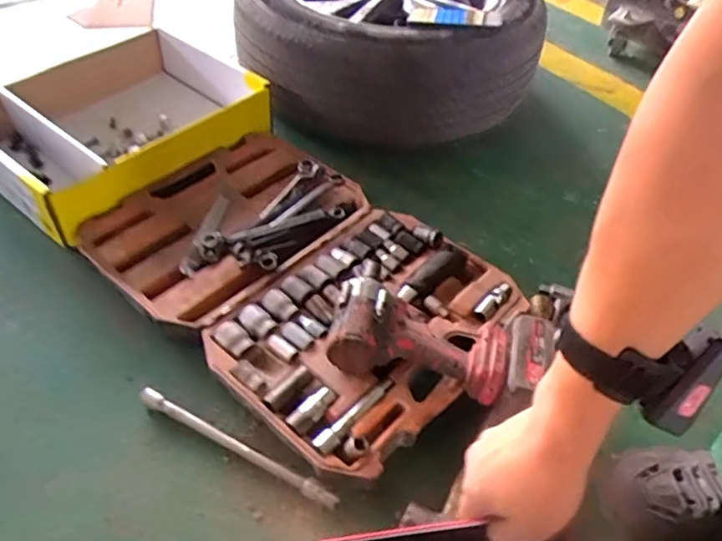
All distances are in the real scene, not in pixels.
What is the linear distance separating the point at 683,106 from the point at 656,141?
0.065 ft

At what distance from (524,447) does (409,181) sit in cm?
66.3

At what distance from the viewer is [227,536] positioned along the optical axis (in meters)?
0.62

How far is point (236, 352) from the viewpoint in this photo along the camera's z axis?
715 mm

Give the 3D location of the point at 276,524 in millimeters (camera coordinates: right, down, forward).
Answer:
(-92, 275, 629)

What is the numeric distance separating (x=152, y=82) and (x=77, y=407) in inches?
26.52

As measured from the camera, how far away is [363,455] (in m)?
0.63

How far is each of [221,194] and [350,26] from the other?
0.37 meters

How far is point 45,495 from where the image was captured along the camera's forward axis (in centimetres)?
63.5

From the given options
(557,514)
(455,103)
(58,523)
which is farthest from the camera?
(455,103)

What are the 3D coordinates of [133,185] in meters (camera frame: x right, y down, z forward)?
(-0.346, -0.129, 0.882)

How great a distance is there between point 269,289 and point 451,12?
63.9cm

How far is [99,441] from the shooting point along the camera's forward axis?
68.1 centimetres

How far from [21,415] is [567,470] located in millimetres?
628

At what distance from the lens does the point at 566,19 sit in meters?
1.64

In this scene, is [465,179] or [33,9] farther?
[33,9]

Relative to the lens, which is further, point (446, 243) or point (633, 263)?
point (446, 243)

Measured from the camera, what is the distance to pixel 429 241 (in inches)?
34.24

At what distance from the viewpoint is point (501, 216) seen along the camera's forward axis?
3.292 feet

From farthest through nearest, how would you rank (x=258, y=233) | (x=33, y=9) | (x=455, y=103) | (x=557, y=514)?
(x=33, y=9), (x=455, y=103), (x=258, y=233), (x=557, y=514)

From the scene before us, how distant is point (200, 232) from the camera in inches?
32.70

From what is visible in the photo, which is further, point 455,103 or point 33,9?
point 33,9

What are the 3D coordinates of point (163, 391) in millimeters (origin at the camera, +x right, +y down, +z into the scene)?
(-242, 149, 712)
